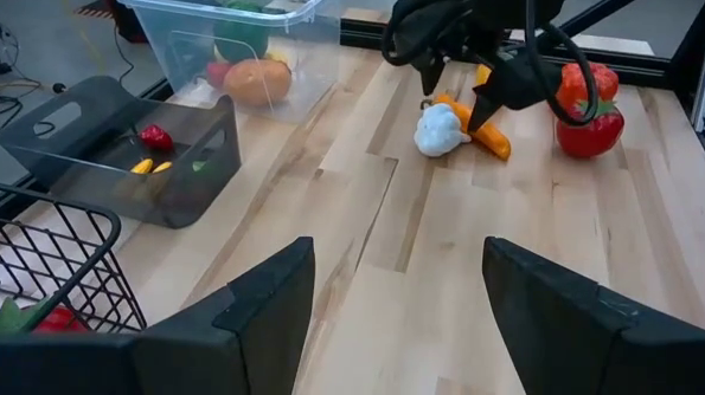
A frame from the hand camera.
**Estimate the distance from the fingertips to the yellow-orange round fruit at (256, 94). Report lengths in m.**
0.44 m

